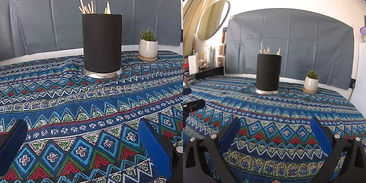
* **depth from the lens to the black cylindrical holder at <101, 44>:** 32.0 centimetres.
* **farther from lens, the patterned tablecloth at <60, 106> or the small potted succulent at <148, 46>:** The small potted succulent.
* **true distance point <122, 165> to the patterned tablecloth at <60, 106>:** 15.2 centimetres.
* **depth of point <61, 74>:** 38.0 centimetres.
